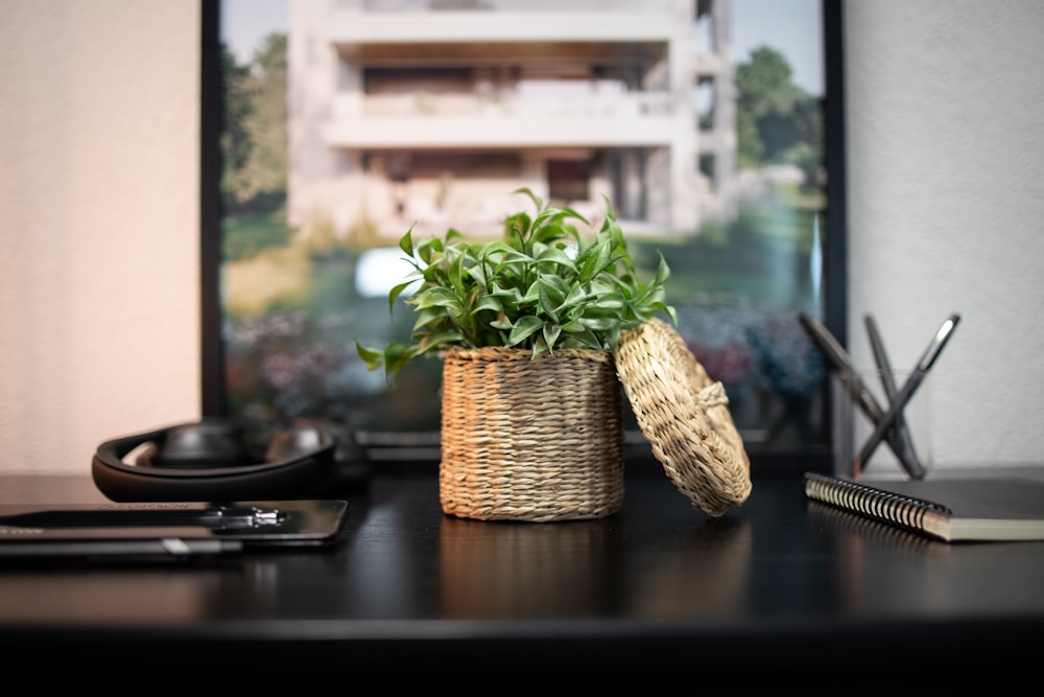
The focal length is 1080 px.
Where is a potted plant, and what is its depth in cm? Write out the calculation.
Pixel: (525, 361)
Opposite edges: (525, 188), (528, 517)
Size in the image = √((528 - 525)² + (517 - 188)²) = 329 px
True size ≈ 21.1 cm
Distance = focal length × true size / size in the image = 1080 × 21.1 / 329 = 69.3 cm
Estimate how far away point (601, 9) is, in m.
0.89
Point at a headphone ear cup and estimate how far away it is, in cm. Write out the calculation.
Pixel: (202, 446)
Opposite edges: (139, 460), (244, 443)
Size in the image = √((244 - 139)² + (460 - 443)²) = 106 px
True size ≈ 7.9 cm
Distance = focal length × true size / size in the image = 1080 × 7.9 / 106 = 80.5 cm
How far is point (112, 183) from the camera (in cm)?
91.7
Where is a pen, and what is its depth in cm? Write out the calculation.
Pixel: (891, 396)
Opposite edges: (868, 312), (918, 478)
Size in the image = √((918 - 868)² + (478 - 312)²) = 173 px
True size ≈ 13.0 cm
Distance = focal length × true size / size in the image = 1080 × 13.0 / 173 = 81.2 cm
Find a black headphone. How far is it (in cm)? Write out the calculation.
Pixel: (216, 464)
Opposite edges: (91, 466), (335, 460)
Size in the image = √((335 - 91)² + (466 - 460)²) = 244 px
True size ≈ 17.0 cm
Distance = focal length × true size / size in the image = 1080 × 17.0 / 244 = 75.2 cm
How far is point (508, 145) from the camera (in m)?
0.89
